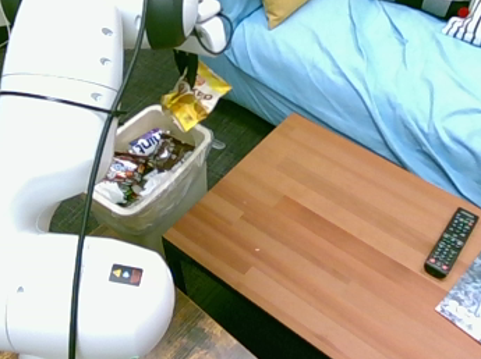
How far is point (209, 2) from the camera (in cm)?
108.0
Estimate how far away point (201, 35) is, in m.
1.095
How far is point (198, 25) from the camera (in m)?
1.070
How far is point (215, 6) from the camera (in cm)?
107.7
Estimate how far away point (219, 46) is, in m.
1.098
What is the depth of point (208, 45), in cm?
109.3
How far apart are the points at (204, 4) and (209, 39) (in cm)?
6.8
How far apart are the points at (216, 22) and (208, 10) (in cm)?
3.2
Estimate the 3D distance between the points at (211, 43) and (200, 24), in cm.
4.4
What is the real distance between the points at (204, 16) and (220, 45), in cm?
7.3
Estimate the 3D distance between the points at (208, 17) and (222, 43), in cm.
6.3
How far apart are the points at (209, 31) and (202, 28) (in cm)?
1.5
